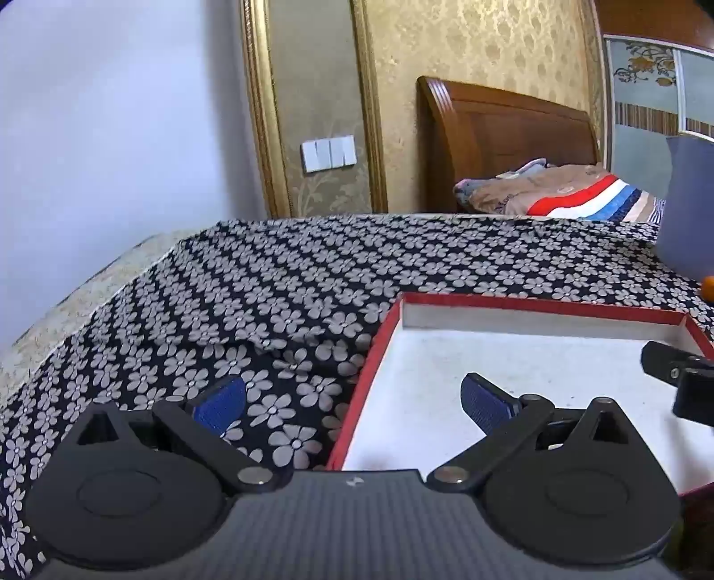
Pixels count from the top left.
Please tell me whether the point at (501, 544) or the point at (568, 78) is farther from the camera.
the point at (568, 78)
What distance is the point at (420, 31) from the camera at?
966 millimetres
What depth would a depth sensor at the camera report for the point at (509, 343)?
271 millimetres
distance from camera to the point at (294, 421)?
230 millimetres
